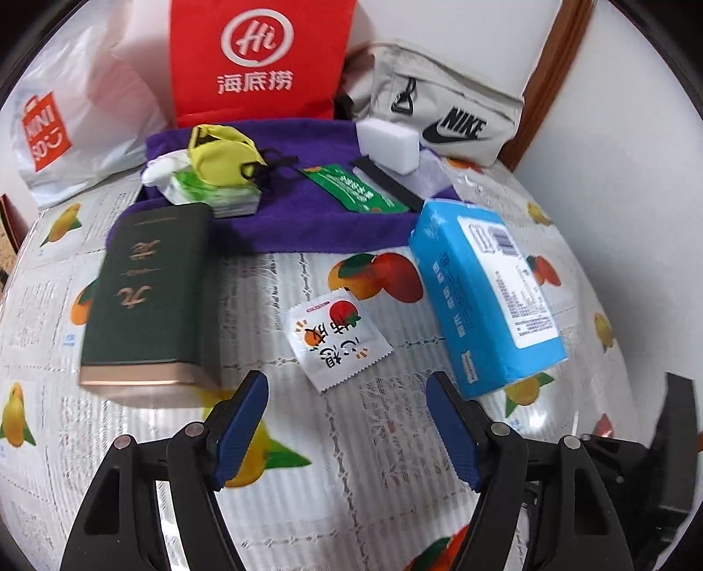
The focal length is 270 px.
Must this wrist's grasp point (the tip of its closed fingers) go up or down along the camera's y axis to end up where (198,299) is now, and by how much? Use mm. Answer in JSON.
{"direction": "up", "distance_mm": 38}

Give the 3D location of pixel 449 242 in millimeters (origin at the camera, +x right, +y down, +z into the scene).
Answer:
(76, -46, 187)

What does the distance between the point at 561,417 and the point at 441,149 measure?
41.6cm

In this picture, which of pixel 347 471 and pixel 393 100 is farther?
pixel 393 100

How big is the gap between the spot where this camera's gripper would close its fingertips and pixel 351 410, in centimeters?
5.1

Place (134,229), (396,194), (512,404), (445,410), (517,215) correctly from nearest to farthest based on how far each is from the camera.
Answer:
1. (445,410)
2. (134,229)
3. (512,404)
4. (396,194)
5. (517,215)

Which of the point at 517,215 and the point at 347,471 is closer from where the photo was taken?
the point at 347,471

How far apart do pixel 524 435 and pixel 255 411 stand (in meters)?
0.22

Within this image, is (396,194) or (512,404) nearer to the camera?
(512,404)

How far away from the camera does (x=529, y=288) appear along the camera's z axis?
0.18 m

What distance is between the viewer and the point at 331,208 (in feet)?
0.82

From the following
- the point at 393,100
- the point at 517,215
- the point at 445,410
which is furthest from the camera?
the point at 517,215

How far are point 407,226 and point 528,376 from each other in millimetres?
160

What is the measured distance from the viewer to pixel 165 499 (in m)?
0.11

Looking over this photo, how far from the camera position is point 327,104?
0.971 feet

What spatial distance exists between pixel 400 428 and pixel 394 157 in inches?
10.76

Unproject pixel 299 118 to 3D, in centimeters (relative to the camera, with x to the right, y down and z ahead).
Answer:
(-6.4, -24.9, 29.3)

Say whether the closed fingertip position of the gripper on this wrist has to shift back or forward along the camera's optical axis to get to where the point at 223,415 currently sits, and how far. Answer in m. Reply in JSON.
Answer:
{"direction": "back", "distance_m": 0.052}

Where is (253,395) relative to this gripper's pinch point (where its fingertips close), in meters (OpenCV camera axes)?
(-0.036, 0.001, -0.034)

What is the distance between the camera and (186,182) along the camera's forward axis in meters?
0.18

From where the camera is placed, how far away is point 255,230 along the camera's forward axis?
0.622ft

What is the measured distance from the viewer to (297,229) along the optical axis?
0.20m

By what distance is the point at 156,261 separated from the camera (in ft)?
0.40

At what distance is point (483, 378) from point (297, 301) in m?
0.14

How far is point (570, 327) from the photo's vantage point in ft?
0.83

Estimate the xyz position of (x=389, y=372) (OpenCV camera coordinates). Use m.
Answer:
(0.030, 0.048, 0.187)

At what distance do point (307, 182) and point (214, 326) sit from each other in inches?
7.42
